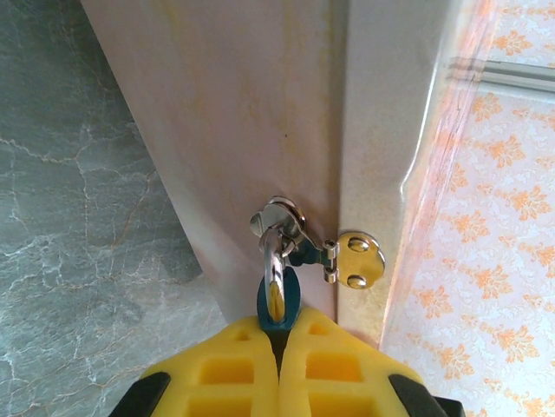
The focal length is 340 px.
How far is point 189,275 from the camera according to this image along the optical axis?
0.194 meters

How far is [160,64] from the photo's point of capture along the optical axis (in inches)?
3.40

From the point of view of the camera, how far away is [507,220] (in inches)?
22.00

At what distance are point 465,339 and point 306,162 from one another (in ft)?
1.991

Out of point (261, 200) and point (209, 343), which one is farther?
point (261, 200)

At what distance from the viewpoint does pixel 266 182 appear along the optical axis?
0.089 metres

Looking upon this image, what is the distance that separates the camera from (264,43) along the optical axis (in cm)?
6.3

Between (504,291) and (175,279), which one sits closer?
(175,279)

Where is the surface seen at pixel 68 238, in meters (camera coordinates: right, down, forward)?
(-0.078, 0.011, 0.129)

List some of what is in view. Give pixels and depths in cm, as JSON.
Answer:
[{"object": "gold hinge plate", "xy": [361, 259], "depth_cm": 8.5}]

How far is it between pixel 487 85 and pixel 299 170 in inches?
27.09

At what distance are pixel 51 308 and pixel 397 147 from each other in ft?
0.467

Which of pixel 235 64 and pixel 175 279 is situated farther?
pixel 175 279

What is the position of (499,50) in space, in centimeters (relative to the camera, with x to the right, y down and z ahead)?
(37.9, -26.5, 56.5)

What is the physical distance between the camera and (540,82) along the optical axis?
1.838 ft

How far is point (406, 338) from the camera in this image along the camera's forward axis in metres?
0.591

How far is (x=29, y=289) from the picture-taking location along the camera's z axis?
0.409 feet

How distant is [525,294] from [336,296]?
574mm
